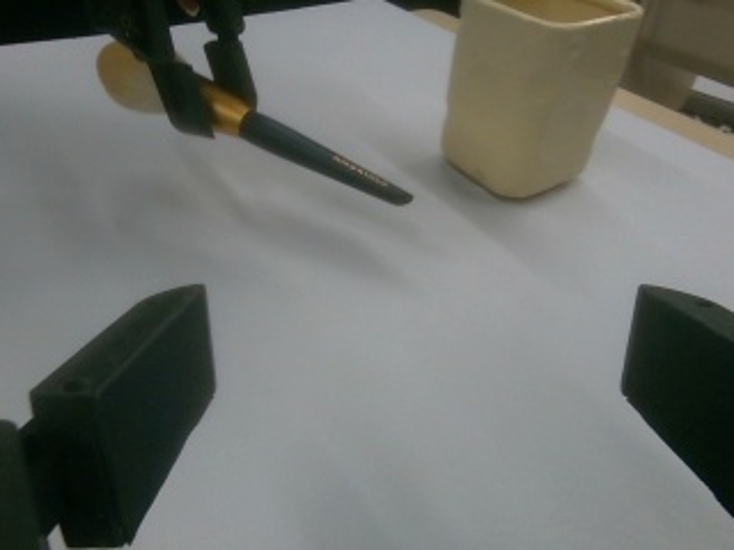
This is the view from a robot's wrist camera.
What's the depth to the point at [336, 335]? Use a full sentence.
The distance from the camera to the point at [336, 335] is 236 millimetres.
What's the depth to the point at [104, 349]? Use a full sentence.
The distance from the camera to the point at [104, 349] is 70 millimetres.
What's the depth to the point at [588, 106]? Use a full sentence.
The distance from the camera to the point at [588, 106] is 288 millimetres.
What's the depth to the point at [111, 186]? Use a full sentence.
The distance from the camera to the point at [111, 186] is 316 millimetres.
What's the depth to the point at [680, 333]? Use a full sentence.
The distance from the camera to the point at [680, 333] is 82 millimetres.
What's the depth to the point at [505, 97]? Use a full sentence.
The distance from the camera to the point at [505, 97] is 281 millimetres.
